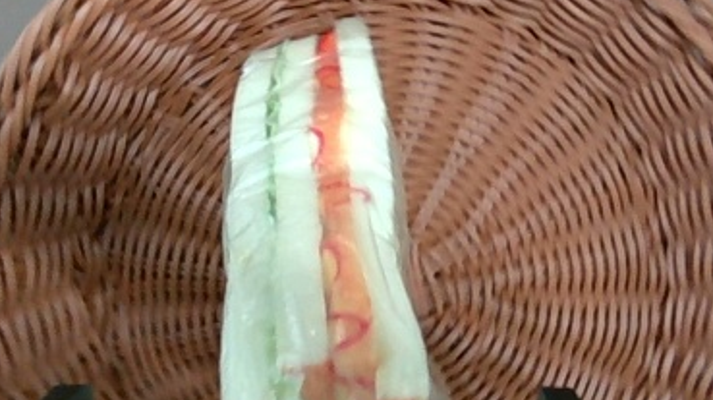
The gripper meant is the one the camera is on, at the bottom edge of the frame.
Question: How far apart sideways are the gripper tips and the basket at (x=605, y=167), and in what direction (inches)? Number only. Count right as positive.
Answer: +4.0

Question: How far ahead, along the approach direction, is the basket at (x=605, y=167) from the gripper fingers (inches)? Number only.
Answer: 5.1

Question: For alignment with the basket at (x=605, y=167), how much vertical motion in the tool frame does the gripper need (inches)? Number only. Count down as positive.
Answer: -1.1

